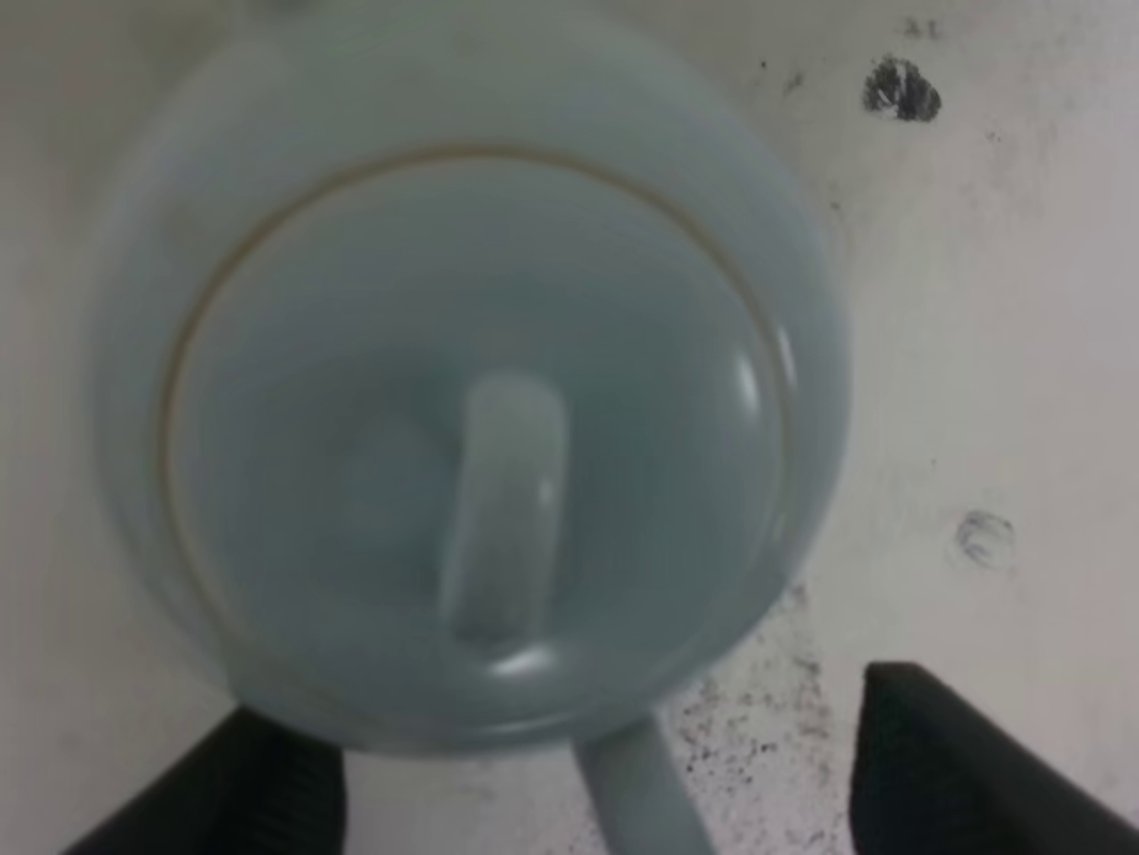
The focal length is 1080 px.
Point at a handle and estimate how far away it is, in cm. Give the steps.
Pixel: (643, 806)
Edge pixels: (598, 818), (682, 784)
Apparent size = sqrt((682 - 598)^2 + (818 - 784)^2) = 91 px
Physical size: about 1.6 cm
Distance from the camera = focal length * physical size / apparent size = 1080 * 1.6 / 91 = 19.0 cm
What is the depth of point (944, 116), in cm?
15.5
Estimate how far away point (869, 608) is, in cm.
18.1
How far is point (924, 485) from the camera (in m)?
0.17
